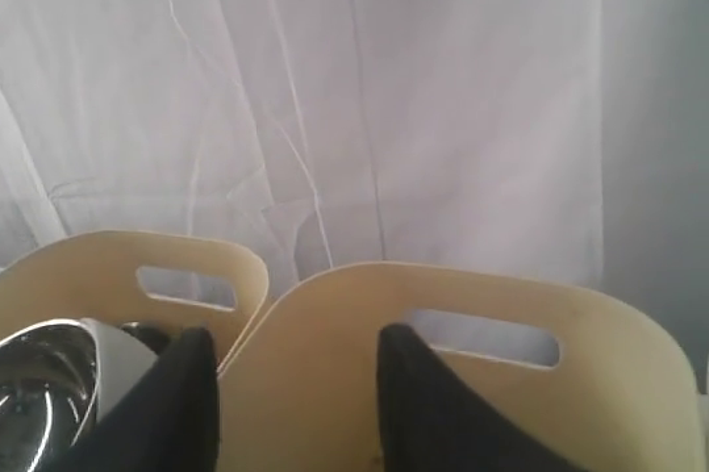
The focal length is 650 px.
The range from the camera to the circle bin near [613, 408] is 28 centimeters.
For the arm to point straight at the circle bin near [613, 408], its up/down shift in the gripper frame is 11 centimeters down.
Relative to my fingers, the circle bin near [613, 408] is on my right.
